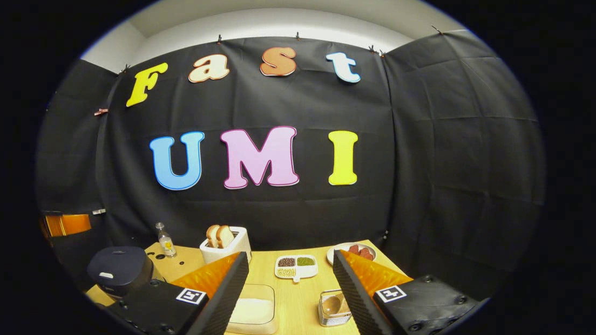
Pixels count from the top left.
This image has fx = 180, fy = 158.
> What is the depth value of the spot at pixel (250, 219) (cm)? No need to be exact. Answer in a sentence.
From the lens, the spot at pixel (250, 219) is about 75 cm away.
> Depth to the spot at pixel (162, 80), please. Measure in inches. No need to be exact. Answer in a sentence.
The distance between the lens and the spot at pixel (162, 80) is 25 in.
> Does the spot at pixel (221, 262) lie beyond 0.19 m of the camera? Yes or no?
No
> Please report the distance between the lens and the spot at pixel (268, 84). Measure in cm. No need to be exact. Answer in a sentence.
The z-distance from the camera to the spot at pixel (268, 84) is 78 cm.
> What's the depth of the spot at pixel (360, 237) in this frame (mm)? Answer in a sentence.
The spot at pixel (360, 237) has a depth from the camera of 871 mm.
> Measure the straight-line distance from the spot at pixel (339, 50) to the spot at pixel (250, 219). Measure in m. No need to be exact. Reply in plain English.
Straight-line distance, the spot at pixel (339, 50) to the spot at pixel (250, 219): 1.28 m.
